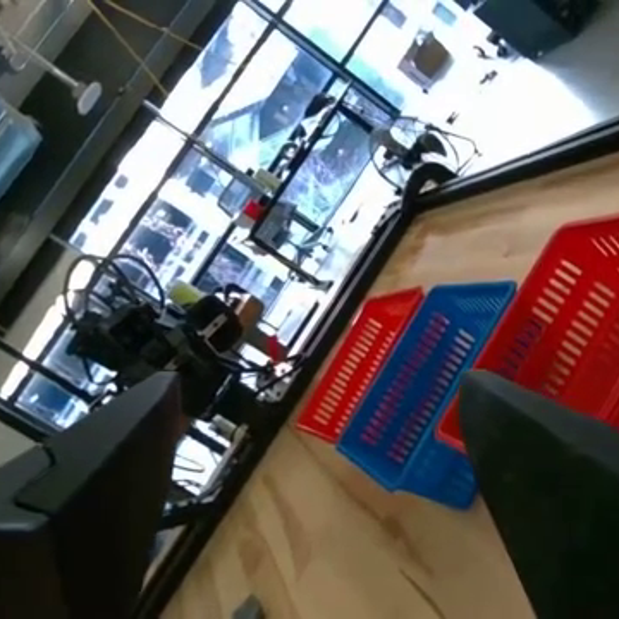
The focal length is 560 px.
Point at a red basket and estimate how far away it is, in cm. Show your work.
Position in the image: (386, 315)
Opposite edges: (314, 433), (398, 293)
Span in the image = √((398 − 314)² + (433 − 293)²) = 163 px
Real span ≈ 16.0 cm
Depth = focal length × real span / span in the image = 560 × 16.0 / 163 = 55.0 cm
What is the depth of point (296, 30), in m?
3.448
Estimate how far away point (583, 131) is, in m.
0.481
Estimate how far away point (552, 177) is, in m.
0.519
